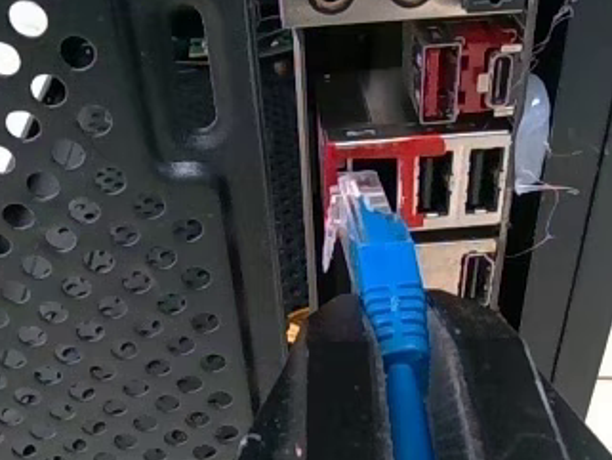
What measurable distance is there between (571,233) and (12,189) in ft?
0.324

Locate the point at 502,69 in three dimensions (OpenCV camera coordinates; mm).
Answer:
(32, -26, 121)

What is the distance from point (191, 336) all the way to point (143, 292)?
0.047 feet

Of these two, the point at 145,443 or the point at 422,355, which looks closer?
the point at 422,355

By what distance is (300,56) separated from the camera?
4.58 inches

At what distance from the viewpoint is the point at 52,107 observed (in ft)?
0.371

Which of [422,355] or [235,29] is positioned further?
[235,29]

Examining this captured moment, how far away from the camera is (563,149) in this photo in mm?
130

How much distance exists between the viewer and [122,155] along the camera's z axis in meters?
0.119

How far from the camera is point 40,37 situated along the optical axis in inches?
4.19

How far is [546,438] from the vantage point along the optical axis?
6.5 cm

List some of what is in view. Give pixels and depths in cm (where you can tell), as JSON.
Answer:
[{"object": "red connector block", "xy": [448, 184], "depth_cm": 13.3}, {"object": "blue ethernet cable", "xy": [393, 308]}]

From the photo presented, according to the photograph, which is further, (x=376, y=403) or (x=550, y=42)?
(x=550, y=42)

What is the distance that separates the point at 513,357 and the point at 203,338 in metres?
0.082

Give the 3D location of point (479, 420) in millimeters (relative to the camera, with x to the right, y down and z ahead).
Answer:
(15, 17, 65)

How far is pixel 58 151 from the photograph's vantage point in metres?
0.118

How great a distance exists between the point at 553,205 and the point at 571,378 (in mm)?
50

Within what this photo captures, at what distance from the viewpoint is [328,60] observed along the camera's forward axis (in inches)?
5.19
